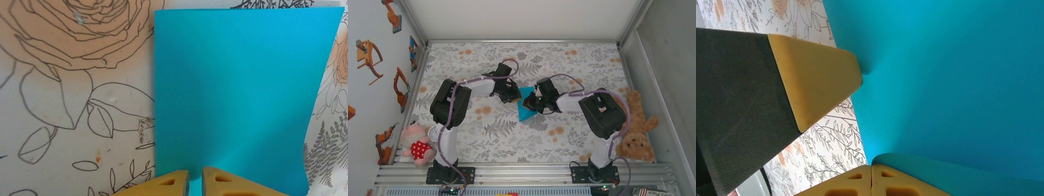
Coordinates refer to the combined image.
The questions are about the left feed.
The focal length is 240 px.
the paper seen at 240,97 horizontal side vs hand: right
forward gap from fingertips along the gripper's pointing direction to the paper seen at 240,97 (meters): 0.014
